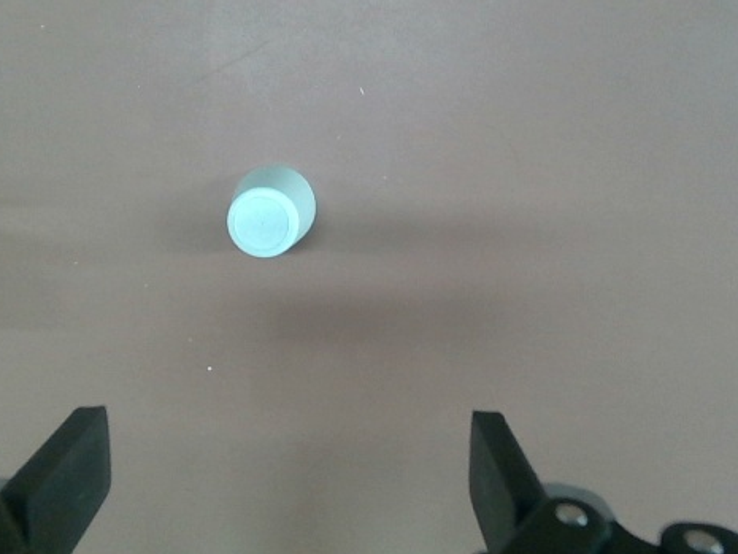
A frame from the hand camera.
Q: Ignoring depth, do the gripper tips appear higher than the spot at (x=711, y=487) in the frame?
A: Yes.
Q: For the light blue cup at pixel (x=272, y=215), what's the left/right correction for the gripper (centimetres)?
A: Maybe 3.6 cm to the left.
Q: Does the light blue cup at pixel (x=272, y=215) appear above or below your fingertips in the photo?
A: The light blue cup at pixel (x=272, y=215) appears above the fingertips in the photo.
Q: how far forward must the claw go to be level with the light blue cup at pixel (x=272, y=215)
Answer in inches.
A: About 12.4 in.
